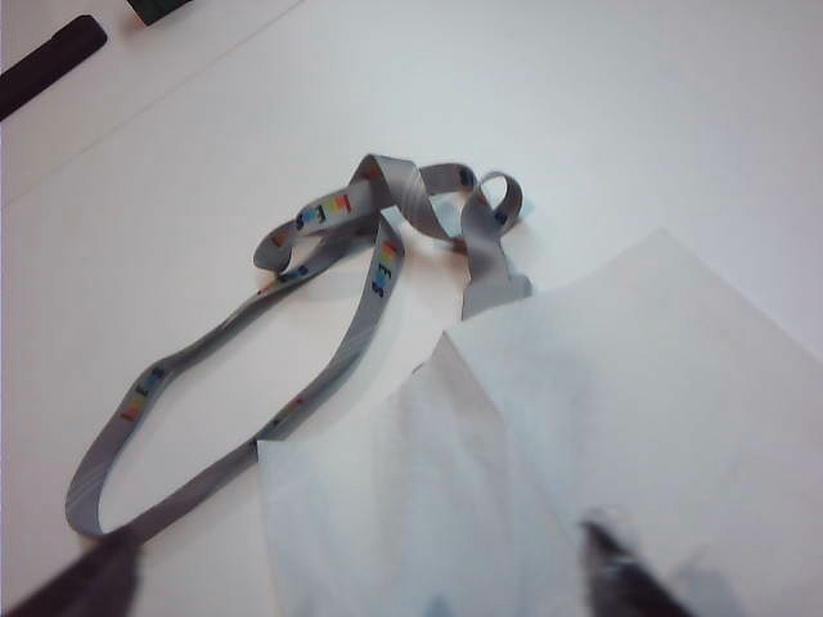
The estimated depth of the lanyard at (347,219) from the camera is ten inches.
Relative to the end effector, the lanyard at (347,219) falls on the left.
